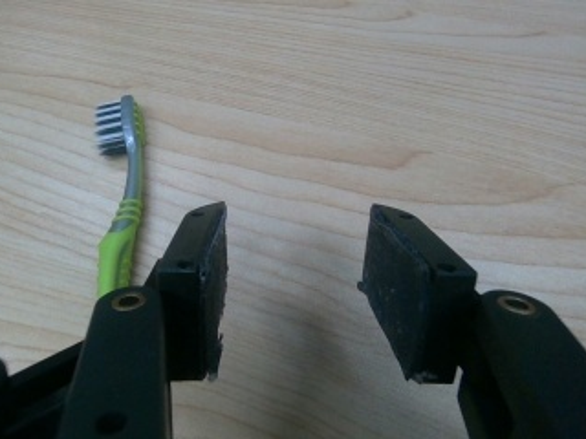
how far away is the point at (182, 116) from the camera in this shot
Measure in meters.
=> 0.173 m
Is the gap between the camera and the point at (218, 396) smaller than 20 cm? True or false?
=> true
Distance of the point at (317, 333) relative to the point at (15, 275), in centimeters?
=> 10.6 cm
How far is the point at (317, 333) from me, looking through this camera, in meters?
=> 0.127 m
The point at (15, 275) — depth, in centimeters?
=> 13.1 cm
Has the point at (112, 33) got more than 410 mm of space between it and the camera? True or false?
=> false
